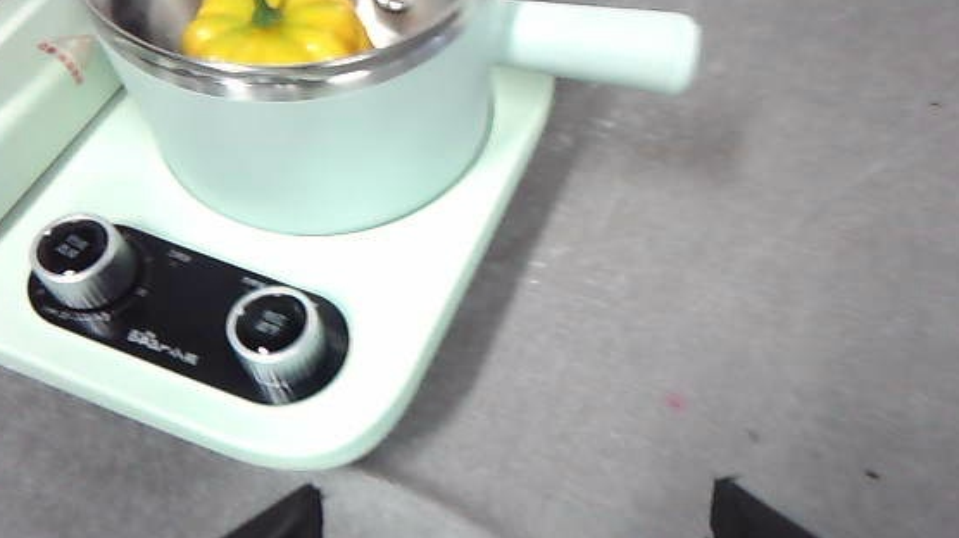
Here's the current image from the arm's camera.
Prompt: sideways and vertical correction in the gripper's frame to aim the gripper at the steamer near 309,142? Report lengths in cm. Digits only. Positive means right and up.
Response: [-7.4, +3.1]

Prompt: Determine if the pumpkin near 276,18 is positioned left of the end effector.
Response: Yes

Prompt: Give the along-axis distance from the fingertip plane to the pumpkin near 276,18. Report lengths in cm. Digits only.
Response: 24.0

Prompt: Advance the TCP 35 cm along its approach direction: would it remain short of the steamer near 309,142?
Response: No

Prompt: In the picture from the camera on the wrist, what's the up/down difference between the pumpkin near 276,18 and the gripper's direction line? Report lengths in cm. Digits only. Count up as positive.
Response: +7.2

